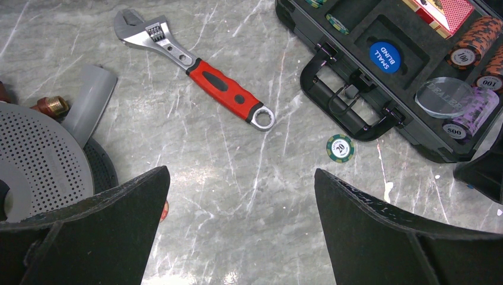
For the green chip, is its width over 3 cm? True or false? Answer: True
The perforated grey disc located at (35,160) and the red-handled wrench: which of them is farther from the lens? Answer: Depth comparison of the perforated grey disc located at (35,160) and the red-handled wrench: the farther is the red-handled wrench.
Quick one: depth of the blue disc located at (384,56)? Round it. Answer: Relative to the camera, the blue disc located at (384,56) sits at a depth of 35 cm.
